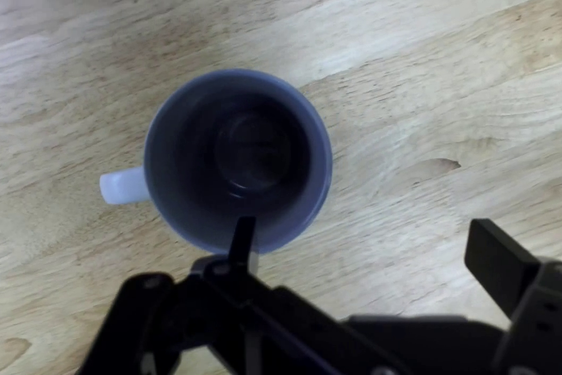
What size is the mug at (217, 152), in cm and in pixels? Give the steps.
Actual span ~ 8.3 cm
Opposite edges: (152, 121), (322, 203)
Span in pixels = sqrt((322 - 152)**2 + (203 - 121)**2) = 189 px
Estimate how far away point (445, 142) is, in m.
0.307
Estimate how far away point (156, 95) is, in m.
0.292
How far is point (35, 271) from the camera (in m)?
0.307
